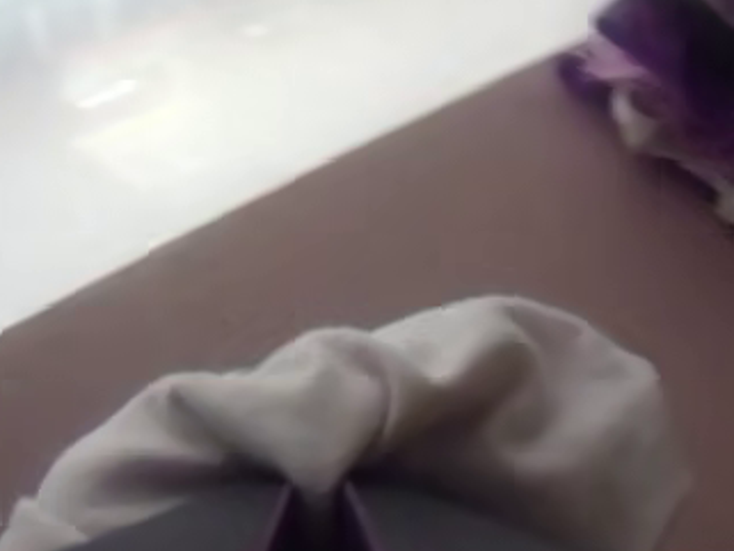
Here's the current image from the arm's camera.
Q: What's the range from the camera to pixel (545, 197)?
A: 680mm or so.
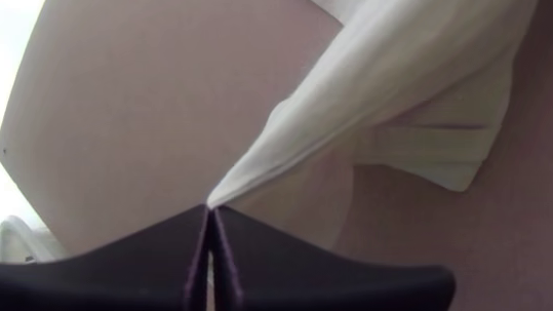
Q: What's the range from the camera to pixel (445, 195)?
A: 227mm or so.
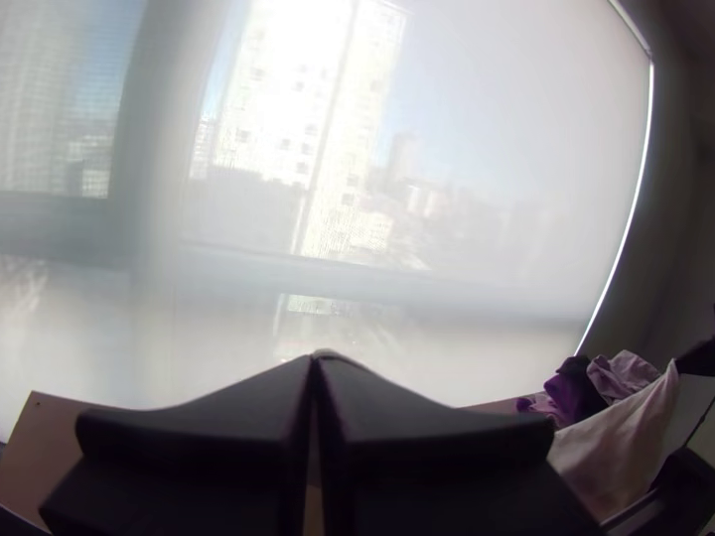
Q: What's the range from the camera to pixel (428, 385)?
A: 780mm or so.
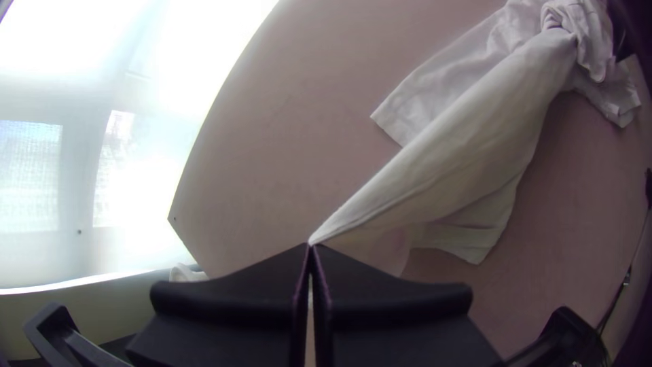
Q: What's the range from the camera to pixel (254, 62)?
A: 327mm or so.
